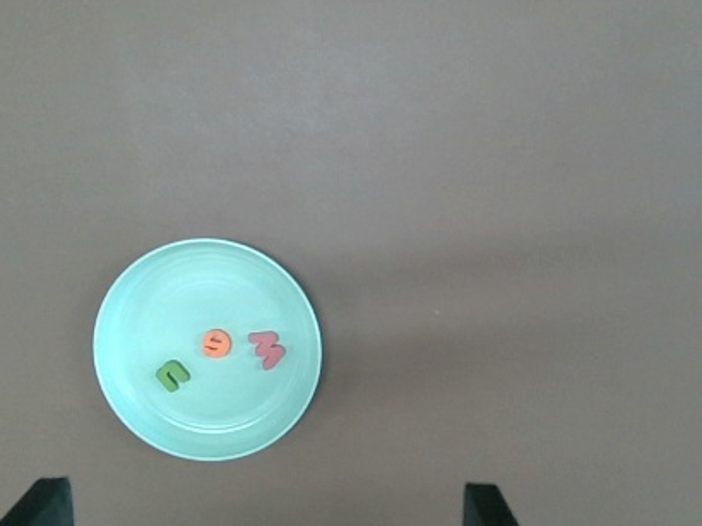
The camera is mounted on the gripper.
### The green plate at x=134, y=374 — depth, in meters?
0.585 meters

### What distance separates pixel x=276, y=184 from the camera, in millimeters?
575 millimeters

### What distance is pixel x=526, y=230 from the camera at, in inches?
23.0 inches

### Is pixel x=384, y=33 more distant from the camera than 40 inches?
nope

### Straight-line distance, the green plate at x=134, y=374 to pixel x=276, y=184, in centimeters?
21.2 centimeters

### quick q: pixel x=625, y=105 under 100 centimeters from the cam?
yep

